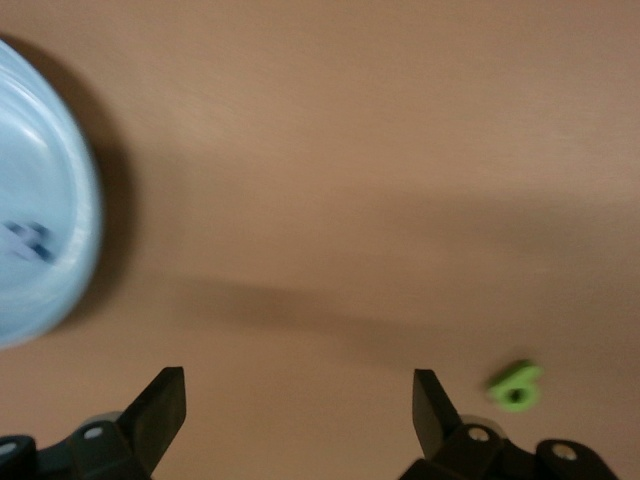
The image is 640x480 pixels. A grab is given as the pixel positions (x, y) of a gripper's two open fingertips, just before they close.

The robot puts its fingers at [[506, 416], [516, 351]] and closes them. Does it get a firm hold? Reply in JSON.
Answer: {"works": true}

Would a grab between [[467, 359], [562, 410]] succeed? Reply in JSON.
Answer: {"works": false, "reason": "slips"}

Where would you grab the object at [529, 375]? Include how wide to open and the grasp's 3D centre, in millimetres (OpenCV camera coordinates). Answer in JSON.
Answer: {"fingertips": [[503, 344], [517, 426]], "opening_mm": 60, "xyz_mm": [121, 92, 248]}

